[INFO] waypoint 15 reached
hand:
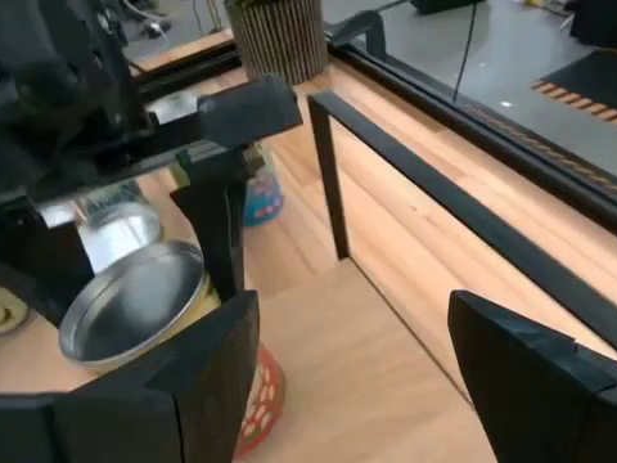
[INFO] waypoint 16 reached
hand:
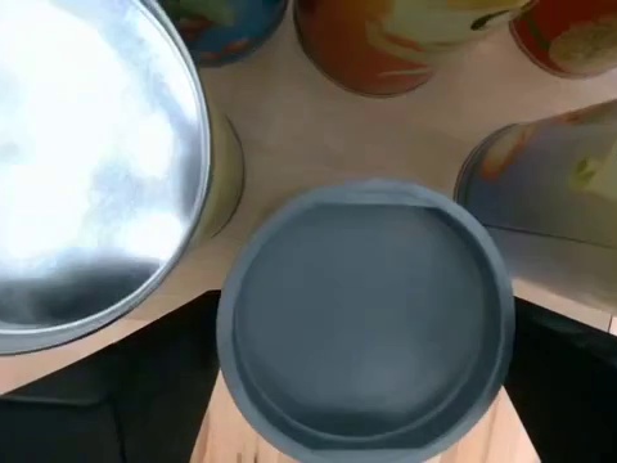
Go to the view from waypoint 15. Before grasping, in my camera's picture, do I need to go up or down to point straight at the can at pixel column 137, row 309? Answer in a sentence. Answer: That's a move down.
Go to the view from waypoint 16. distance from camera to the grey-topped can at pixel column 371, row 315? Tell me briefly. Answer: About 10 cm from the camera.
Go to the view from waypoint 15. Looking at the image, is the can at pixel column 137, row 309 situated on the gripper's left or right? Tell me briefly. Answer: Left, no doubt.
